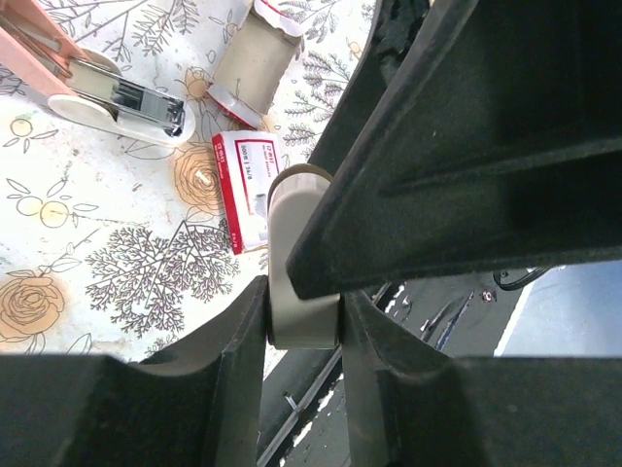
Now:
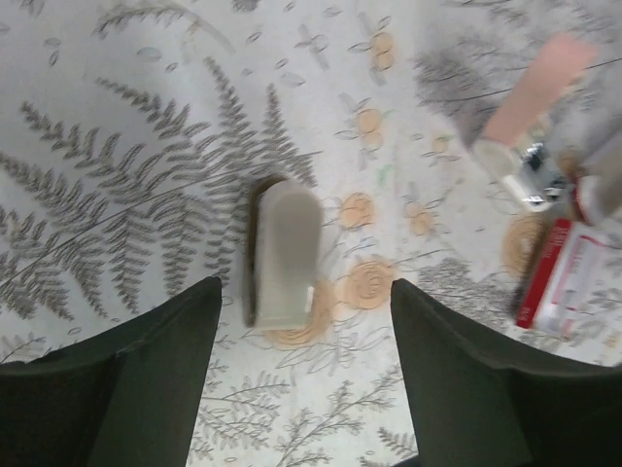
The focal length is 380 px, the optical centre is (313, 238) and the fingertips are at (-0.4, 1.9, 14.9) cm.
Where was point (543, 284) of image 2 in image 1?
[233, 203]
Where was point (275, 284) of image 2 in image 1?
out of view
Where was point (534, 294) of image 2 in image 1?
[231, 217]
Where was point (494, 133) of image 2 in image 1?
[42, 89]
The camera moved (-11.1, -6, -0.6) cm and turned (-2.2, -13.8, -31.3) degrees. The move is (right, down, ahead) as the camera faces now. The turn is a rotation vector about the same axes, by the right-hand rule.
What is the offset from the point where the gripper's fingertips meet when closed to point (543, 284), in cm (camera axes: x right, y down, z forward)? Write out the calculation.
Match in image 1: (233, 203)
Lens distortion: small
Without the rotation = (233, 203) rotated by (2.2, 13.8, 31.3) degrees = (354, 178)
Parallax in x = 354 - 543 = -189 px
Pixels from centre = 354 - 313 = 41 px
Depth = (focal length * move right - pixels from centre * move ahead) / parallax = (380 * (-11.1) - 41 * (-0.6)) / (-189) = (-4218 - (-24.6)) / (-189) = -4193.4 / (-189) = 22.2 cm
Right of the camera ≈ 13.7 cm
Down from the camera ≈ 2.7 cm
From the fingertips = (right, down, depth) - fingertips = (13.7, 2.7, 22.2) - (-0.4, 1.9, 14.9) = (14.1, 0.8, 7.3) cm
Would closing now pinch that exact spot? no
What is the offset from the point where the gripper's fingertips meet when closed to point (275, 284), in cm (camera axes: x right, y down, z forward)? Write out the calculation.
Match in image 1: out of view, so can't triangulate
Estimated depth ≈ 14.5 cm
Right of the camera = (x - centre x) * depth / focal length = (275 - 313) * 14.5 / 380 = -1.4 cm
Down from the camera = (y - centre y) * depth / focal length = (284 - 238) * 14.5 / 380 = 1.8 cm
From the fingertips = (right, down, depth) - fingertips = (-1.4, 1.8, 14.5) - (-0.4, 1.9, 14.9) = (-1.0, -0.1, -0.4) cm
Would closing now pinch that exact spot? yes
